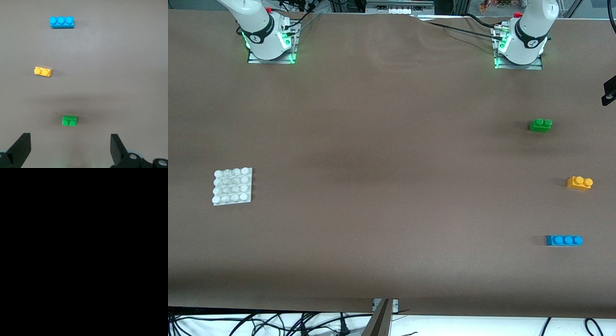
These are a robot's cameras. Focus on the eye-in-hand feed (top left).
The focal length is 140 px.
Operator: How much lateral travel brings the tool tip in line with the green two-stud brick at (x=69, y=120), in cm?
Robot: Left: 3.4 cm.
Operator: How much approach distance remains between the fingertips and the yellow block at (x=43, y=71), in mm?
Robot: About 401 mm.
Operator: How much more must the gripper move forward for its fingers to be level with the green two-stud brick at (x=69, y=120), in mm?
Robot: About 419 mm.
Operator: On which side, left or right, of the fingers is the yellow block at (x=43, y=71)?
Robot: Left.
